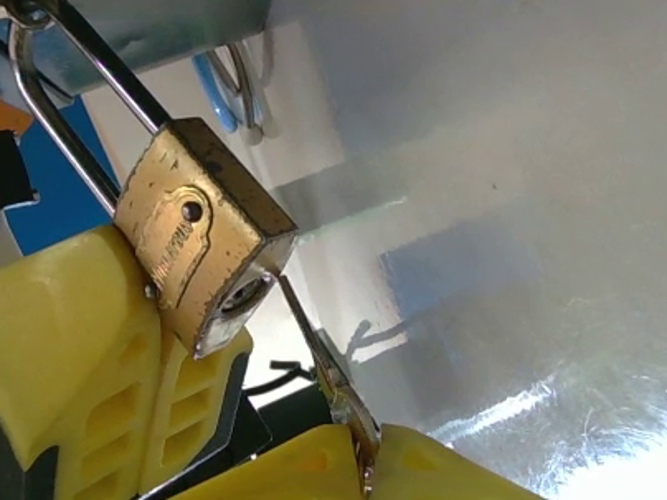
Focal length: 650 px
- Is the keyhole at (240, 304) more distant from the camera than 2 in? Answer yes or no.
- yes
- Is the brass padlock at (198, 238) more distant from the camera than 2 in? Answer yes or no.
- yes
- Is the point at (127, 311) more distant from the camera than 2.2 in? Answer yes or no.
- yes
